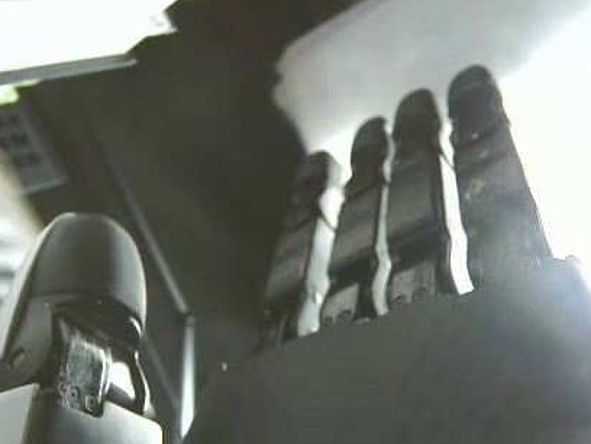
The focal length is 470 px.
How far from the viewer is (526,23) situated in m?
0.546

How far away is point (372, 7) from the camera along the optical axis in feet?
2.134

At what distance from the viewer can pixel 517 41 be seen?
56.1 cm

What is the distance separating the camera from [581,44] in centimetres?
52.2

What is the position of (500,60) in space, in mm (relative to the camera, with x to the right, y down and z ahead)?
(250, -196, 584)

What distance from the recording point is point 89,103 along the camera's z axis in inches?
33.85

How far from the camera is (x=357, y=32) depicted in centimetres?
67.9

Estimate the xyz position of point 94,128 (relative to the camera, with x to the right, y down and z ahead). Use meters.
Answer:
(-0.346, -0.160, 0.859)

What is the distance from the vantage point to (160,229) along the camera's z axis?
884 mm

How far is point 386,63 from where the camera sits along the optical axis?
67.2cm

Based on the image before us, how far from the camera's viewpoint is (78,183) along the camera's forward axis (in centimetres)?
82.4
